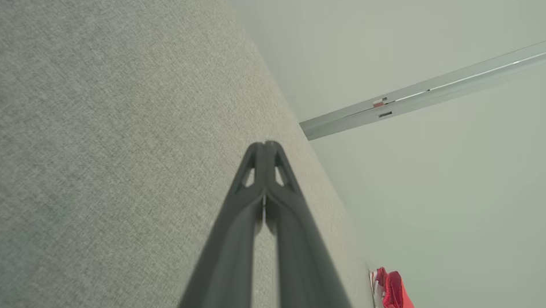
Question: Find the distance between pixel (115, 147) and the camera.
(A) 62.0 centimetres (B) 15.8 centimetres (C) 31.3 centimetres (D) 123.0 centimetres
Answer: (B)

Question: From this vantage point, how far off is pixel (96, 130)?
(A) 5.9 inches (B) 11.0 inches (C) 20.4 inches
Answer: (A)

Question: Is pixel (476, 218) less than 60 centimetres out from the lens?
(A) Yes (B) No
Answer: (B)

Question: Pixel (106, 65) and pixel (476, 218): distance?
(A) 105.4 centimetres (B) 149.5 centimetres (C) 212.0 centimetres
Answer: (A)

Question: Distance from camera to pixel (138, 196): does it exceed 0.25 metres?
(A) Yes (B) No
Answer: (B)

